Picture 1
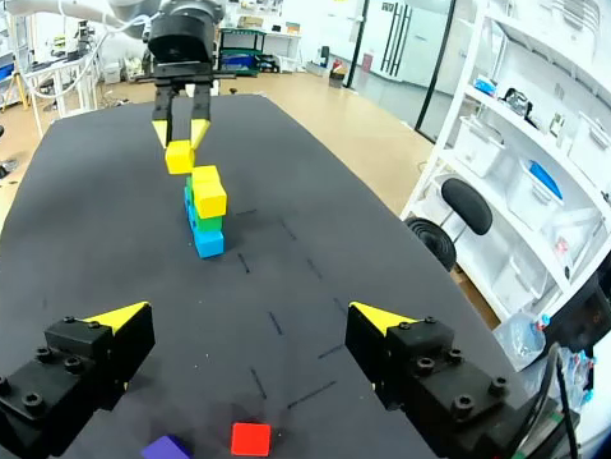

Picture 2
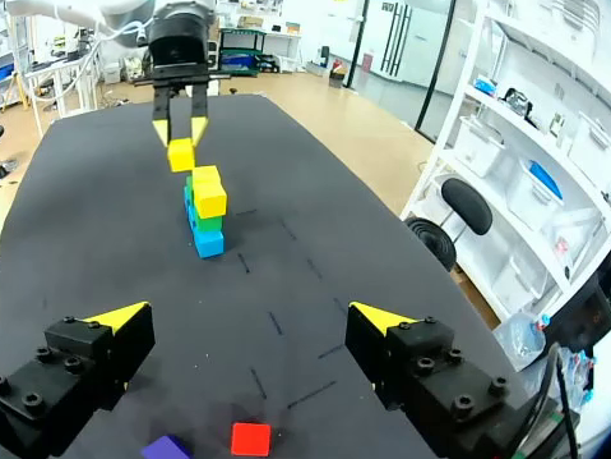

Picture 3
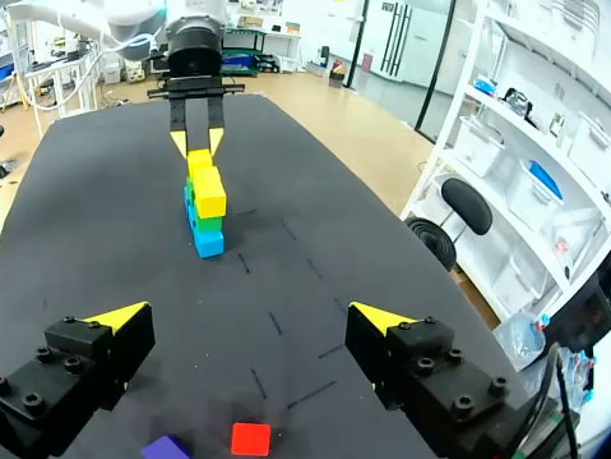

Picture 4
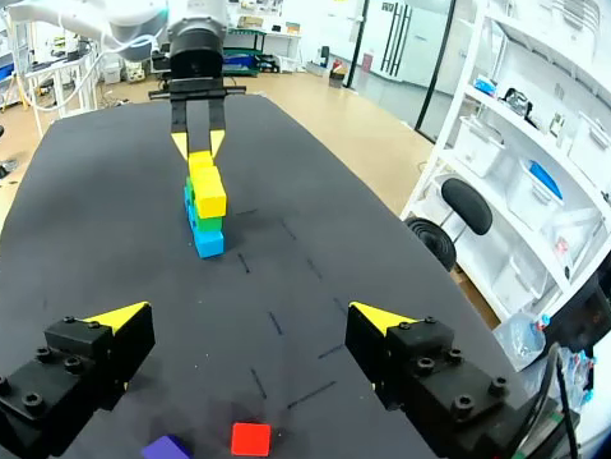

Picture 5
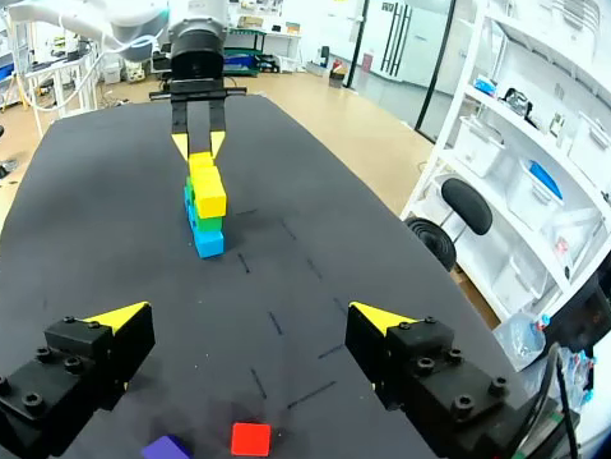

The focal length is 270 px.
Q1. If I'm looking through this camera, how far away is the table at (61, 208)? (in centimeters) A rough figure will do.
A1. 30 cm.

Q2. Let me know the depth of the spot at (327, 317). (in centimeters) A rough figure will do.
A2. 31 cm.

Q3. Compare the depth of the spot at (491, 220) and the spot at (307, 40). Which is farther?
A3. The spot at (307, 40).

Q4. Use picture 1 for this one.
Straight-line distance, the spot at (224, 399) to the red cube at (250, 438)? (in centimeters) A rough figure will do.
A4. 5 cm.

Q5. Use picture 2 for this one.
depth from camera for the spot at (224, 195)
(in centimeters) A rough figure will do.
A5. 28 cm.

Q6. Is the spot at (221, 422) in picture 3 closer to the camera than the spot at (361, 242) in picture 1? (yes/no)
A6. Yes.

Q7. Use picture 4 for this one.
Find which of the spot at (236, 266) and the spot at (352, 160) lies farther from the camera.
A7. The spot at (352, 160).

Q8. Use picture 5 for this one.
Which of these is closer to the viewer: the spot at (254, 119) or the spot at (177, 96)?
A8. The spot at (177, 96).

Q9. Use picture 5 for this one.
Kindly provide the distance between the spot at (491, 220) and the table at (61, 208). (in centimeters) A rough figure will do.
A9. 139 cm.

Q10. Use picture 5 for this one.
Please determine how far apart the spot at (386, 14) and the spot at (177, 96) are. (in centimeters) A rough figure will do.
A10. 444 cm.

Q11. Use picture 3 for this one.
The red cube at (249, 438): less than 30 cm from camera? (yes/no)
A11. Yes.

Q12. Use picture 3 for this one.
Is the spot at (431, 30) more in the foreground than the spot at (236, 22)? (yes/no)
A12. Yes.

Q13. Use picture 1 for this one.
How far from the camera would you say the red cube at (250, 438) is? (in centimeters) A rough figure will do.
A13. 17 cm.

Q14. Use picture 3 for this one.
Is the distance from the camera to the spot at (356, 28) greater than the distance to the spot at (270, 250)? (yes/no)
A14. Yes.

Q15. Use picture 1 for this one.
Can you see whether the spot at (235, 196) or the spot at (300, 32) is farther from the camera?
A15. The spot at (300, 32).

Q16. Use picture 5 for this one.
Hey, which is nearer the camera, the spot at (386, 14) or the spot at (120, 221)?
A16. The spot at (120, 221).

